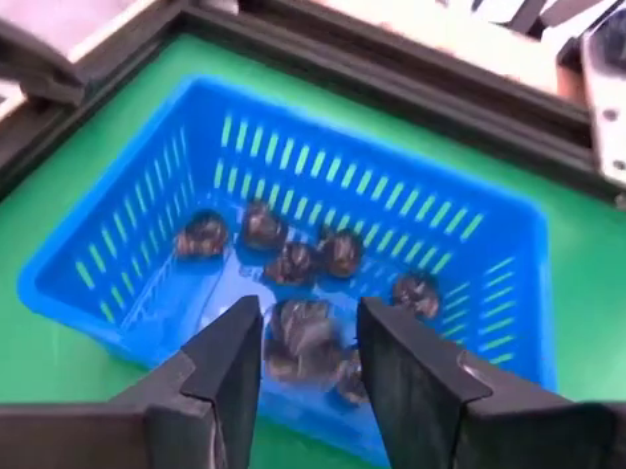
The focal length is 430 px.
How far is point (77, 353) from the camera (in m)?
0.159
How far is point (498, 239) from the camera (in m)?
0.175
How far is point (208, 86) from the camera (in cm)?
17.5
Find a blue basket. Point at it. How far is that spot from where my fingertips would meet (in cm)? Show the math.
Where the fingertips would meet: pixel (308, 317), depth ≈ 11.0 cm
Blue basket: pixel (504, 232), depth ≈ 17.3 cm
Ahead = object depth - fingertip depth = 17.3 - 11.0 = 6.3 cm
Right of the fingertips ≈ 8.5 cm
Down from the fingertips ≈ -2.3 cm
Straight-line distance = √(ahead² + right² + down²) = √(6.3² + 8.5² + (-2.3)²) = 10.8 cm
